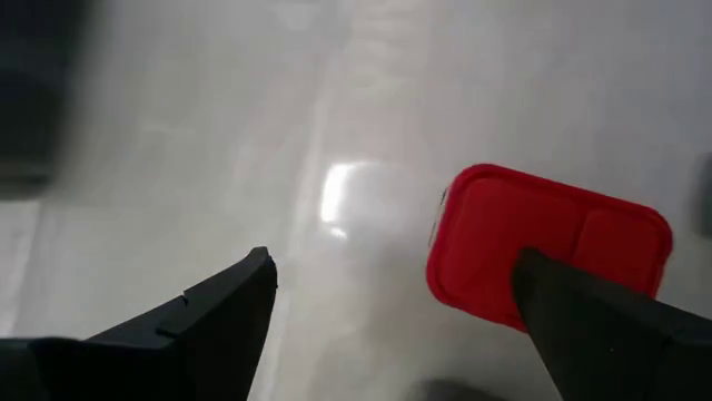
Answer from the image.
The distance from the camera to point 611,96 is 16.8cm.
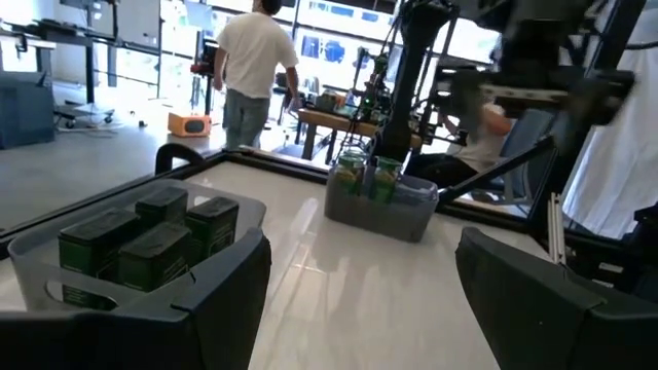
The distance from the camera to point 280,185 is 60.6cm.
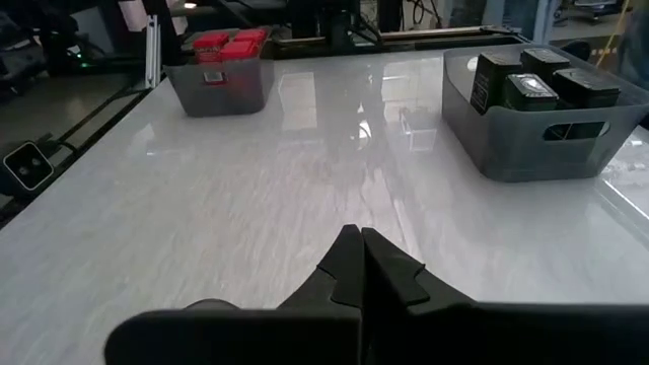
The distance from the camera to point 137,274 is 27.5cm.
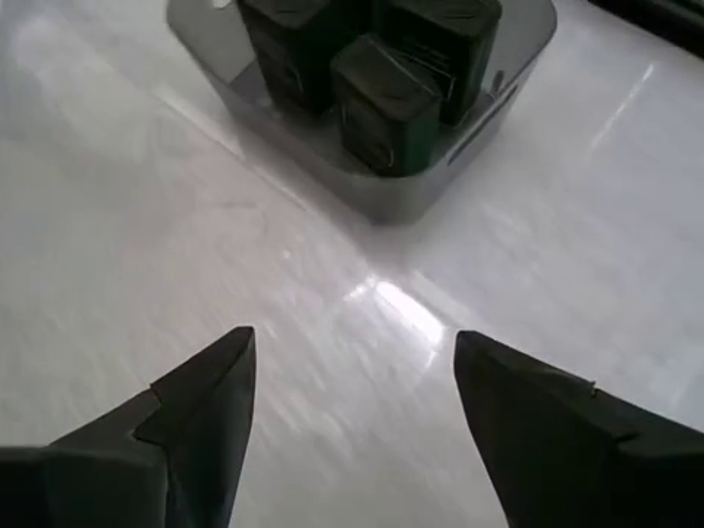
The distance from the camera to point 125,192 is 35.3cm.
